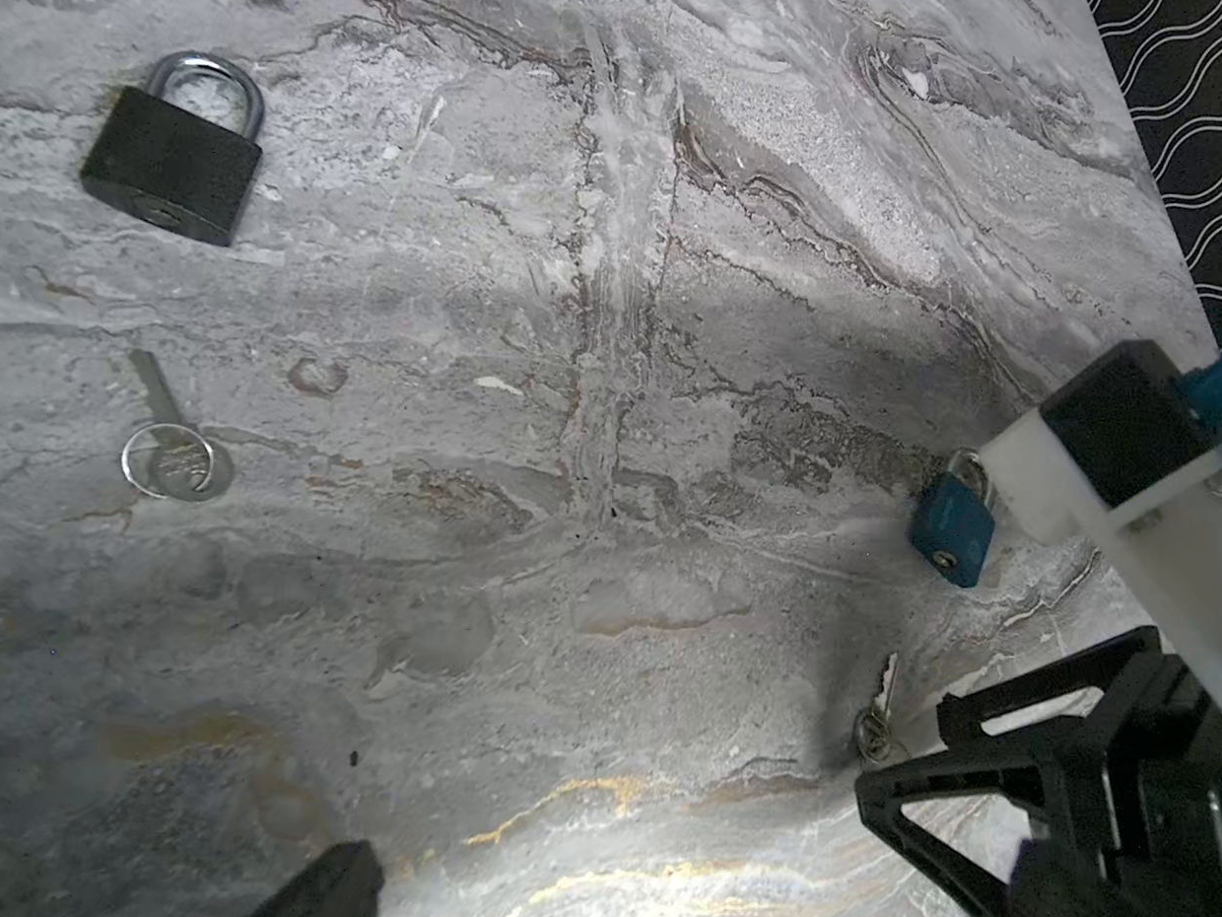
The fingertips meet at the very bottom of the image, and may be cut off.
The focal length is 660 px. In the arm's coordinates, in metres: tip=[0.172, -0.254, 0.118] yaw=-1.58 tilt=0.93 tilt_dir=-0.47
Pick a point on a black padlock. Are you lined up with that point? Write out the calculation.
Black padlock: at (174, 158)
Spot straight below the gripper: (491, 828)
Error right in the picture: about -0.100 m
Error up in the picture: about 0.155 m
Picture right, in the arm's axes = (cos(yaw), sin(yaw)) = (cos(-1.58), sin(-1.58)) = (-0.009, -1.000)
Picture up, in the arm's axes = (-sin(yaw), cos(yaw)) = (1.000, -0.009)
Move = error right * picture right + error up * picture up = -0.100 * (-0.009, -1.000) + 0.155 * (1.000, -0.009) = (0.156, 0.099) m
Target = tip + move = (0.172, -0.254) + (0.156, 0.099) = (0.328, -0.155) m
Length of the move = sqrt(0.156^2 + 0.099^2) = 0.185 m
Lined up (within 0.02 m)? 0.185 >= 0.02, so no
